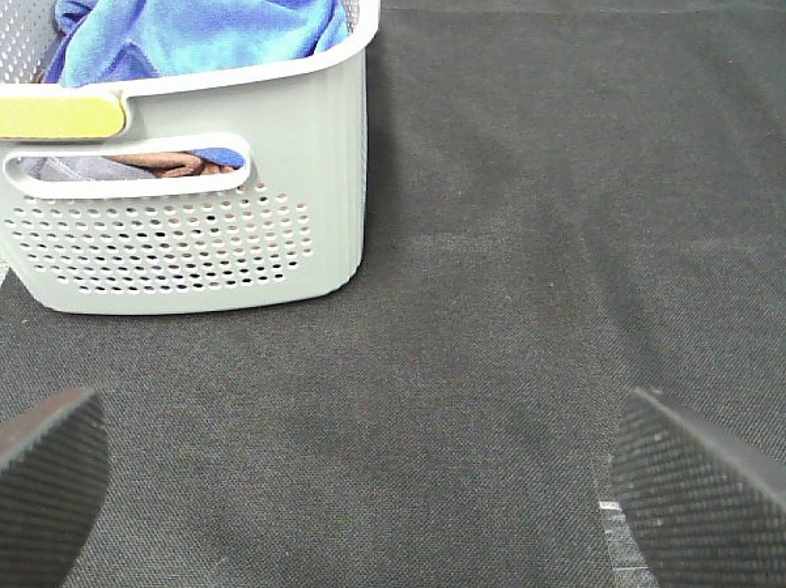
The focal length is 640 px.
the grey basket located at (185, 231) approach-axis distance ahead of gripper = 25 centimeters.
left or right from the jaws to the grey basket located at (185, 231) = Left.
